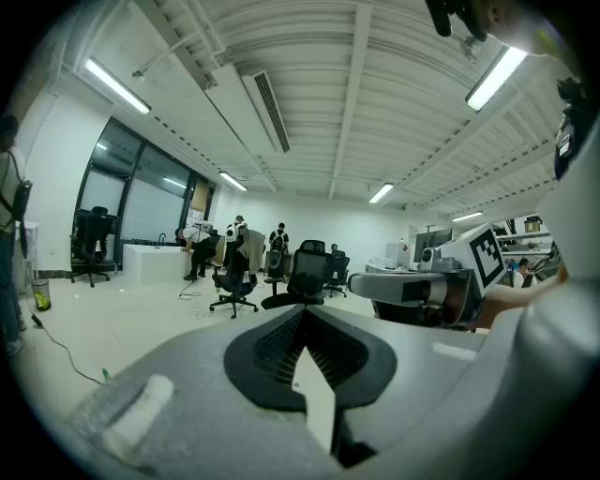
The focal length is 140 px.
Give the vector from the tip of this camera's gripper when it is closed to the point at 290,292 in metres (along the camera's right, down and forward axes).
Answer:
(-0.159, 0.612, 1.517)

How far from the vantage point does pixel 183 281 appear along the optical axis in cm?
216.9

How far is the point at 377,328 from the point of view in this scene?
61mm

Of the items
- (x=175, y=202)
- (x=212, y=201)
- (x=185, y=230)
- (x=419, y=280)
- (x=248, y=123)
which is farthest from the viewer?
(x=212, y=201)

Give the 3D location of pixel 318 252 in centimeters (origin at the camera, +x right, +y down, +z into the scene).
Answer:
(18.0, 18.6, 162.8)

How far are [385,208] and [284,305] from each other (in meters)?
4.453

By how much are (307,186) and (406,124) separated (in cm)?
315.6

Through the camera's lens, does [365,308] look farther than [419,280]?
Yes

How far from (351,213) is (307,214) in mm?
1394

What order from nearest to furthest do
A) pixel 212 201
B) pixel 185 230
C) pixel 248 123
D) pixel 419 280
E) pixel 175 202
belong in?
pixel 419 280 < pixel 248 123 < pixel 185 230 < pixel 175 202 < pixel 212 201

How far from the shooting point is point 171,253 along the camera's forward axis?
2006 millimetres

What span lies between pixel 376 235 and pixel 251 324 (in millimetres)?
4727

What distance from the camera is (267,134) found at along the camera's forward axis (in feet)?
6.035

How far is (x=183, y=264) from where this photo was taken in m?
2.303

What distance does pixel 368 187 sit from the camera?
3356mm

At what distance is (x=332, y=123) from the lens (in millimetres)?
1787

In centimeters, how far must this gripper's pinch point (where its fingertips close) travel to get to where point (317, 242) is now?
155.1

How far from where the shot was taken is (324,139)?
2174mm

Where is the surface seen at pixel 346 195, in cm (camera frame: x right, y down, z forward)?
(143.7, -136.2, 446.2)

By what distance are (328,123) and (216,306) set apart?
10.389 feet

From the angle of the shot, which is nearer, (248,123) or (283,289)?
(248,123)

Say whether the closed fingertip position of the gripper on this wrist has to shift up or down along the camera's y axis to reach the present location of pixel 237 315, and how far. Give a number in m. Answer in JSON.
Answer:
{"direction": "down", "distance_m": 0.986}

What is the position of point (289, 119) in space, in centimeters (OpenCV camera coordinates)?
(-21.0, -181.6, 182.0)

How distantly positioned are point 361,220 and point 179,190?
5309 mm

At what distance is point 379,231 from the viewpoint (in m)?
4.177

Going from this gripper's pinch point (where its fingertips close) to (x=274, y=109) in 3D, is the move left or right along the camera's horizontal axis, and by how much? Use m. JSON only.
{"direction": "left", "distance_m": 0.357}
